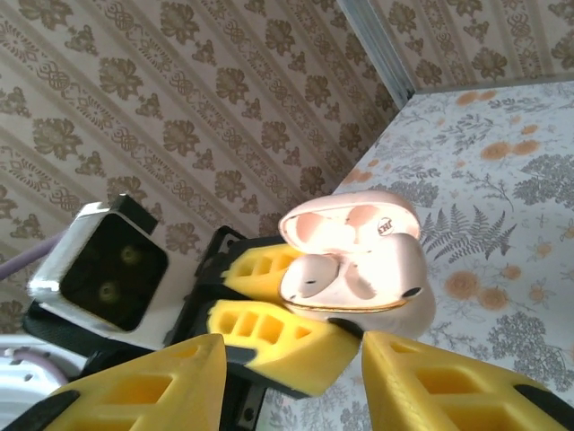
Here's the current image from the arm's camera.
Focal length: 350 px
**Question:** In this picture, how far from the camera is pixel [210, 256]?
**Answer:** 190 mm.

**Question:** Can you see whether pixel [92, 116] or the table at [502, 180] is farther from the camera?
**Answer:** Pixel [92, 116].

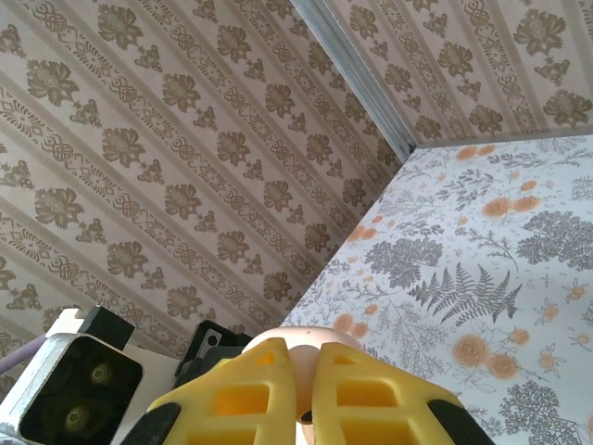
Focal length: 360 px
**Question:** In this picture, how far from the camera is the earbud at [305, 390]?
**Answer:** 88 mm.

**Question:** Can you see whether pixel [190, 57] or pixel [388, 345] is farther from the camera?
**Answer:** Pixel [190, 57].

